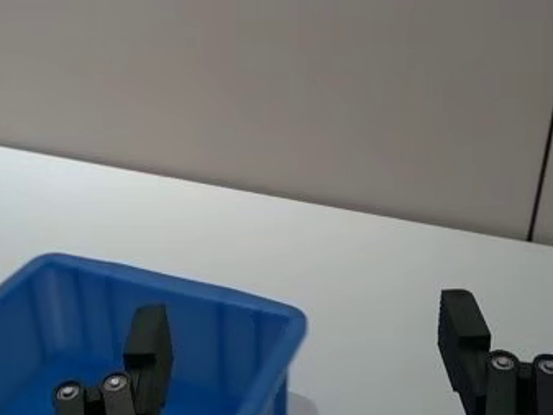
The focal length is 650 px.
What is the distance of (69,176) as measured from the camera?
661 mm

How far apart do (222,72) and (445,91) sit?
0.206 meters

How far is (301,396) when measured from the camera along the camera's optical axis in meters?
0.405

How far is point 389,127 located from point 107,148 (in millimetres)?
304

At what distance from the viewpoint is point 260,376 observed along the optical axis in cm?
32.0

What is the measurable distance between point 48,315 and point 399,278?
0.261 meters

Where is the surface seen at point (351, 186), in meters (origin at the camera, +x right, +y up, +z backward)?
(0.071, 0.021, -0.611)

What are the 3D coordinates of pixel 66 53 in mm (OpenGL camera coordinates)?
(-215, 158, -652)

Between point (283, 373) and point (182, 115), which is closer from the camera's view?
point (283, 373)

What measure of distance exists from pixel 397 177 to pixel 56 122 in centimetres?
37.1

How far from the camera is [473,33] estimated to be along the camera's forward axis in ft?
1.670

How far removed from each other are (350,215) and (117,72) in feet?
0.891

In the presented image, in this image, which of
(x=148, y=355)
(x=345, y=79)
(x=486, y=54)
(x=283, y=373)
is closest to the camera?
(x=148, y=355)

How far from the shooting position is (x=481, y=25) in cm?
50.4

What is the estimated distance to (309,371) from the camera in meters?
0.424

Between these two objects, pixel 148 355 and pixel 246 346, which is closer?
pixel 148 355

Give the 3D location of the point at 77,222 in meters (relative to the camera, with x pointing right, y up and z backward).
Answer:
(-0.177, -0.013, -0.583)

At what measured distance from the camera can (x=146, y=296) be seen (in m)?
0.389

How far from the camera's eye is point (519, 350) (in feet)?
1.456

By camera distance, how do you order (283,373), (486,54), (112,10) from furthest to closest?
1. (112,10)
2. (486,54)
3. (283,373)

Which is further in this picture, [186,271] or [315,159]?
[315,159]

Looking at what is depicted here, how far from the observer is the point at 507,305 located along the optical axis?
0.486 metres

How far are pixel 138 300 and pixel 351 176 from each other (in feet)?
0.904
